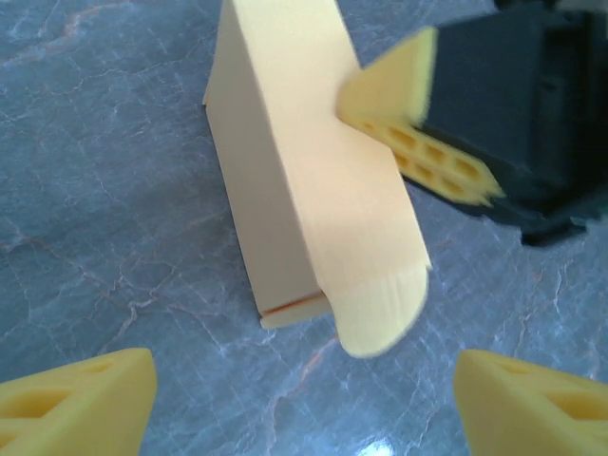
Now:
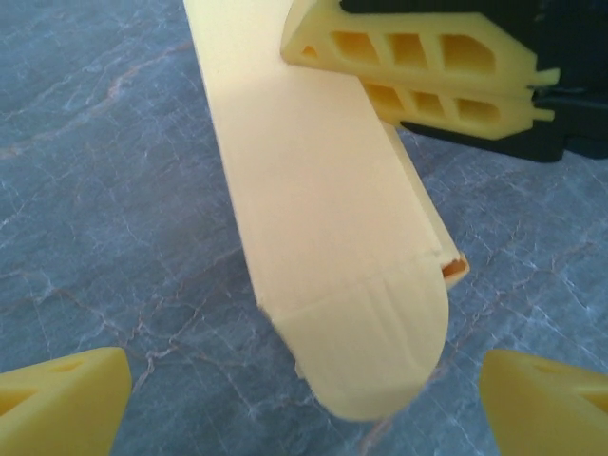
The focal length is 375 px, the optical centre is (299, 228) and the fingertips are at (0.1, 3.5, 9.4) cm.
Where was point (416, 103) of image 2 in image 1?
[417, 170]
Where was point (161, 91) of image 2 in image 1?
[127, 44]
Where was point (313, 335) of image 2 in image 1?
[351, 307]
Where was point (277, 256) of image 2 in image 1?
[334, 258]
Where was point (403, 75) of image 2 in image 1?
[422, 160]
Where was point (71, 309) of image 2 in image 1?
[47, 259]
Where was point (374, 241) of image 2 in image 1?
[394, 256]
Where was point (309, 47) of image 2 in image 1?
[369, 125]
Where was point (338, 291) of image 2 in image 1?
[370, 280]
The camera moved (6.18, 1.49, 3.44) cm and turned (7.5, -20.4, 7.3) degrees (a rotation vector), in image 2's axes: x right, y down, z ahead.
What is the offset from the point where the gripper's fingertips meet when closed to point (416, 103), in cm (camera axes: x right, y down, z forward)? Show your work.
Same point in image 1: (417, 170)
Lens distortion: small
Corrected for the turn = (417, 170) rotated by (-7.5, 20.4, -7.3) degrees = (579, 187)
Shift in x = 579 − 416 = 163 px
Pixels from centre = 579 − 299 = 280 px
Depth = (focal length × move right − pixels from centre × move ahead) / shift = (375 × 6.18 − 280 × 3.44) / 163 = (2317.5 − 963.2) / 163 = 1354.3 / 163 = 8.3 cm
Right of the camera = (x − centre x) × depth / focal length = (416 − 299) × 8.3 / 375 = 2.6 cm
Down from the camera = (y − centre y) × depth / focal length = (103 − 228) × 8.3 / 375 = -2.8 cm
Offset = (right, down, depth) − fingertips = (2.6, -2.8, 8.3) − (0.1, 3.5, 9.4) = (2.5, -6.3, -1.1) cm
If I closed now, would that point be between the fingertips? no
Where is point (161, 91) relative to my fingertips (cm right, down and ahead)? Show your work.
Same point in image 1: (127, 44)
Lens distortion: small
Corrected for the turn = (127, 44) rotated by (-7.5, 20.4, -7.3) degrees = (260, 128)
Shift in x = 260 − 161 = 99 px
Pixels from centre = 260 − 299 = -39 px
Depth = (focal length × move right − pixels from centre × move ahead) / shift = (375 × 6.18 − (-39) × 3.44) / 99 = (2317.5 − (-134.16)) / 99 = 2451.66 / 99 = 24.8 cm
Right of the camera = (x − centre x) × depth / focal length = (161 − 299) × 24.8 / 375 = -9.1 cm
Down from the camera = (y − centre y) × depth / focal length = (91 − 228) × 24.8 / 375 = -9.1 cm
Offset = (right, down, depth) − fingertips = (-9.1, -9.1, 24.8) − (0.1, 3.5, 9.4) = (-9.2, -12.6, 15.4) cm
If I closed now, would that point be between the fingertips? no
